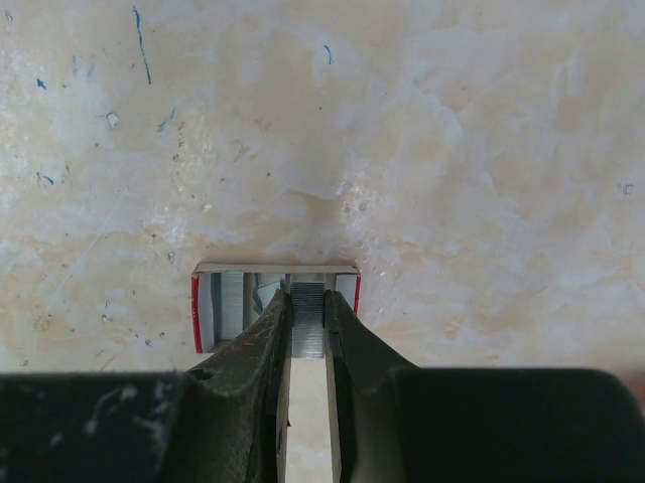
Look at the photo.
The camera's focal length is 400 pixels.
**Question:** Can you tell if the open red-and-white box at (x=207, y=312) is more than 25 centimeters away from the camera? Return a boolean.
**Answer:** False

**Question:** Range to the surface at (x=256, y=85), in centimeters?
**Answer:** 14.5 centimeters

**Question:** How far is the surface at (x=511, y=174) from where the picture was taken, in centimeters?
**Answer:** 16.3 centimeters

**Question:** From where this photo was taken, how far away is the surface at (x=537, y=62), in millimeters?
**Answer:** 150 millimeters

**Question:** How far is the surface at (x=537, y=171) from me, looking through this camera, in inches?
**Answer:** 6.4 inches

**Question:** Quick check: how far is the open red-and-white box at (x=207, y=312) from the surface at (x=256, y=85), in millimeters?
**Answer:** 91 millimeters

